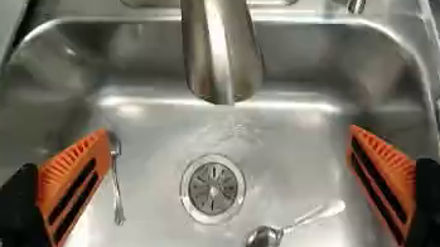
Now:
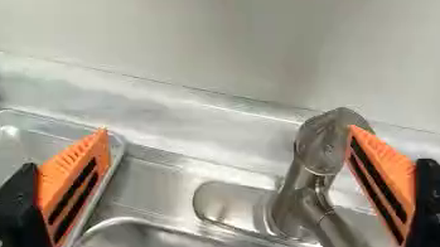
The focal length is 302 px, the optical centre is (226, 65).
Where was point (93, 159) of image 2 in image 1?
on the gripper
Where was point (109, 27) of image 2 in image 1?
out of view
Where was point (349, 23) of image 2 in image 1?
out of view
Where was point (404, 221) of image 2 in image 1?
on the gripper
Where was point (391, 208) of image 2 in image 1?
on the gripper
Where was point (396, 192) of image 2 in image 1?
on the gripper
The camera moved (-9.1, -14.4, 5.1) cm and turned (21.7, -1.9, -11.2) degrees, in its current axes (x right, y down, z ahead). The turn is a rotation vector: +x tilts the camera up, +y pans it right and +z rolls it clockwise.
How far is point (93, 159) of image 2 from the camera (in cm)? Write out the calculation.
Same point in image 1: it moves with the camera, so can't triangulate
Depth by eye ≈ 16.3 cm
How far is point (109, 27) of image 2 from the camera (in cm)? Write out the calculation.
Same point in image 1: out of view, so can't triangulate
Depth by eye ≈ 39.0 cm
